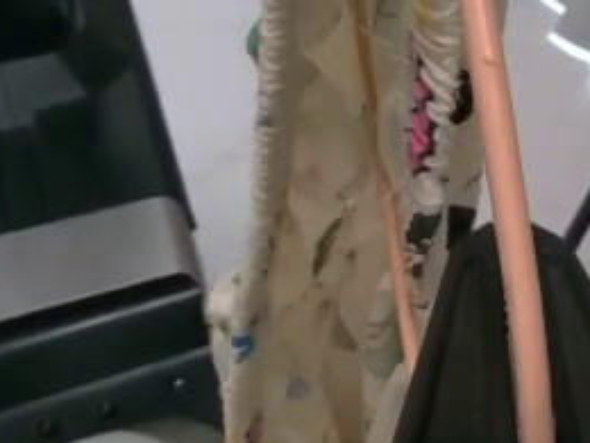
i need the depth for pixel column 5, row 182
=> About 42.4 cm from the camera.
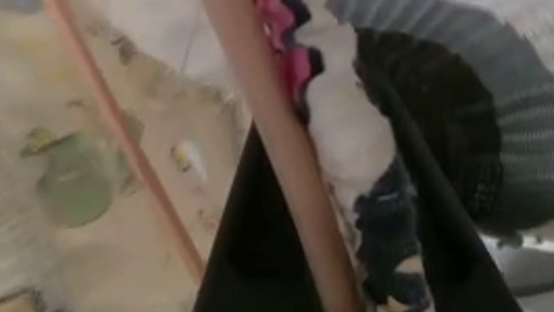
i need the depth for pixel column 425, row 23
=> About 100.1 cm from the camera.
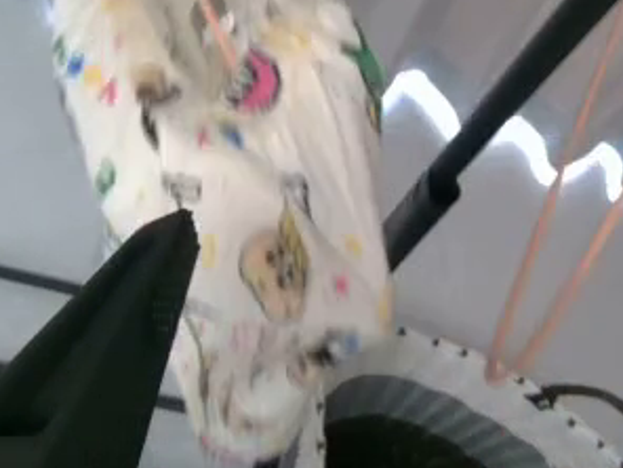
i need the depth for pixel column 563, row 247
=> About 135.4 cm from the camera.
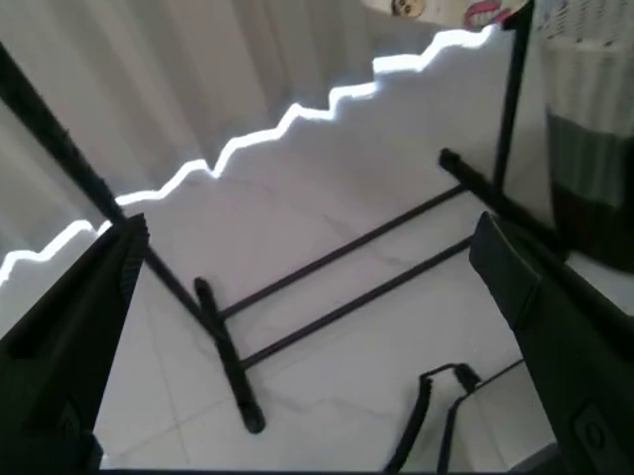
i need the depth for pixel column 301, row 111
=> About 141.1 cm from the camera.
